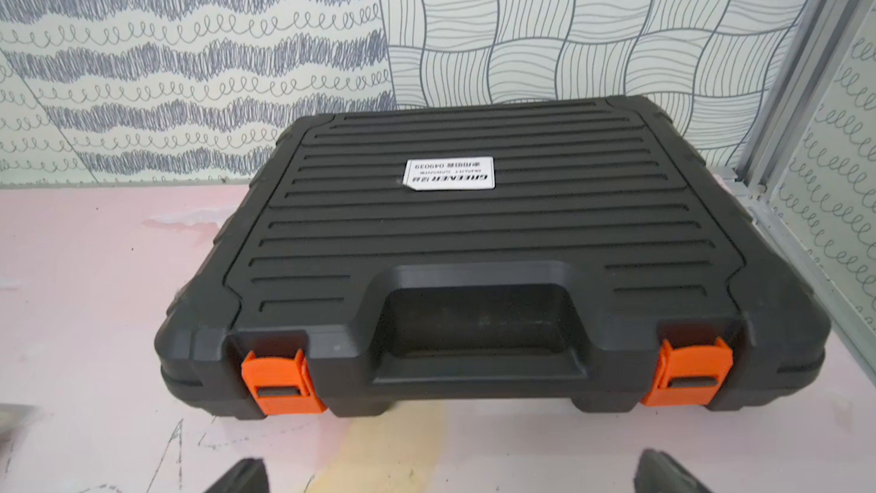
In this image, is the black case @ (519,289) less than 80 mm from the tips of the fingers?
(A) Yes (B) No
B

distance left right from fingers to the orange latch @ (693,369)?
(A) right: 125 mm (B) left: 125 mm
A

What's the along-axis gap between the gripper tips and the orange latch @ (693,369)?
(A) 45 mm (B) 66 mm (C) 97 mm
C

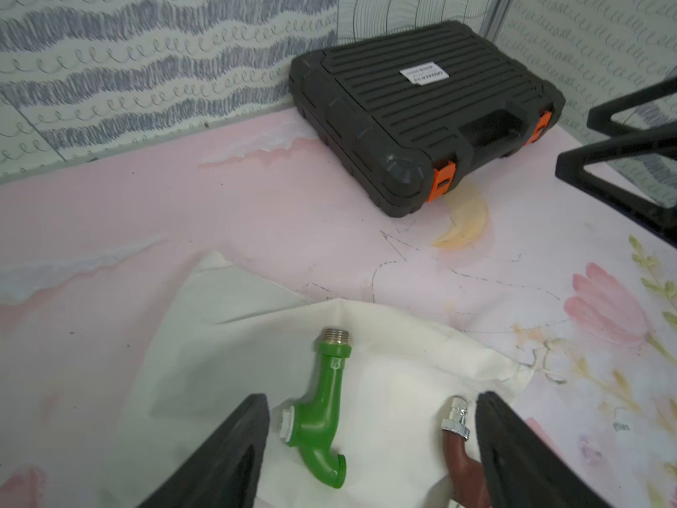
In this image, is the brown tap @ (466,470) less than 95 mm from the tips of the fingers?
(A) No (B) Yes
A

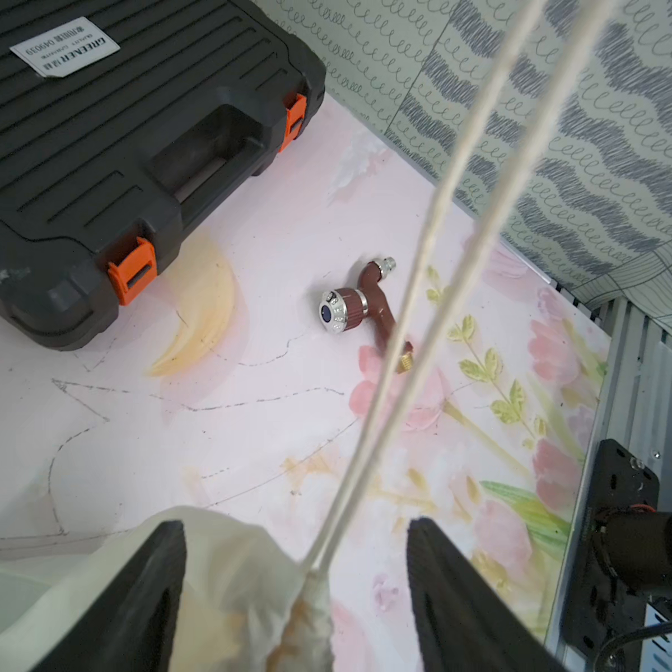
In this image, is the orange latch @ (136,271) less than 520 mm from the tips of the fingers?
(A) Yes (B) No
A

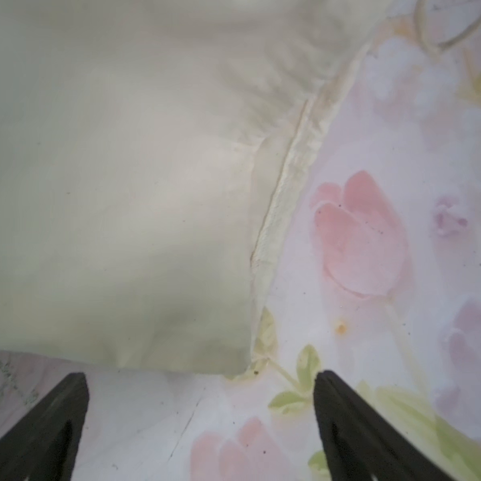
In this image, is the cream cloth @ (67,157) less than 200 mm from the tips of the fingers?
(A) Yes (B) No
A

